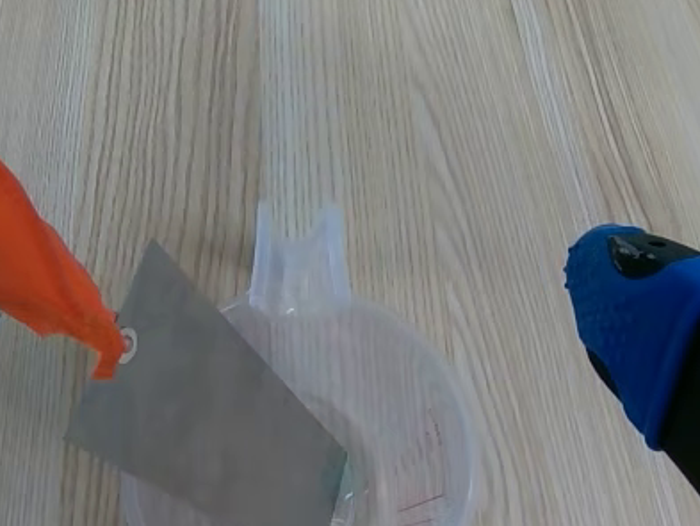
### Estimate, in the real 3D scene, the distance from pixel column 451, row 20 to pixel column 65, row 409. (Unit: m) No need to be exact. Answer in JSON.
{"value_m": 0.27}

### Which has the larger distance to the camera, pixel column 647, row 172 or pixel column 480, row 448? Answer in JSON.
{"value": "pixel column 647, row 172"}

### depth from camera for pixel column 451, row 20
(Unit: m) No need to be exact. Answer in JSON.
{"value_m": 0.37}

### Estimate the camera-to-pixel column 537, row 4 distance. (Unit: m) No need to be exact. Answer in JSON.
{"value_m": 0.38}

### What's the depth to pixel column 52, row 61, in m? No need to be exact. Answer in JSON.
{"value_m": 0.33}

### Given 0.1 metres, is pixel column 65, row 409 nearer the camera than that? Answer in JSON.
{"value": false}

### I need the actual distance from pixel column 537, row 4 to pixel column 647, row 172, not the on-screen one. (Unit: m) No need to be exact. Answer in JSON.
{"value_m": 0.12}

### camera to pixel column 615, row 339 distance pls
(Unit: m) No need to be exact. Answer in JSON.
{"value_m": 0.10}

